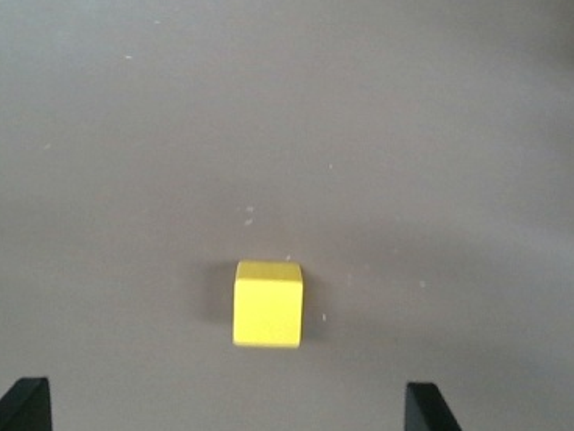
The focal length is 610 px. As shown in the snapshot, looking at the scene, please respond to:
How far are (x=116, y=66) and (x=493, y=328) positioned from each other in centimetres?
36.8

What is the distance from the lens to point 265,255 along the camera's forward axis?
0.490m

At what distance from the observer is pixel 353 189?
47.8cm

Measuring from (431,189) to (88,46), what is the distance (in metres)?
0.289

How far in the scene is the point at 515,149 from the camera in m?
0.472

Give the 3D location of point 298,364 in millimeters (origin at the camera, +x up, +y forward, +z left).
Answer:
(-123, 511, -9)

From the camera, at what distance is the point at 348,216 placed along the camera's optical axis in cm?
48.3

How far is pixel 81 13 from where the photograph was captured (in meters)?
0.446

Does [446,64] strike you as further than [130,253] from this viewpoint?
No

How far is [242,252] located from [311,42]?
0.568 feet

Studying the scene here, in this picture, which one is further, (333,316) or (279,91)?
(333,316)

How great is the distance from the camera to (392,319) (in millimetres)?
503

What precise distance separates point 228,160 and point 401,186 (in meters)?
0.138

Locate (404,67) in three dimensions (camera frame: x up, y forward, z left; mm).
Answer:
(113, 457, -90)

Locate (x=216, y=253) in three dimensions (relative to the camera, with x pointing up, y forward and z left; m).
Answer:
(-0.030, 0.489, 0.057)

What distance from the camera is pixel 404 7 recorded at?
0.447 meters

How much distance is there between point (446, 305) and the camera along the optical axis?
500 millimetres

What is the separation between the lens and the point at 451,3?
44.7 cm

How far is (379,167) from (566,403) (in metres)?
0.258

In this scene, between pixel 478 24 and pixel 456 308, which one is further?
pixel 456 308

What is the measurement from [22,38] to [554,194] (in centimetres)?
43.2
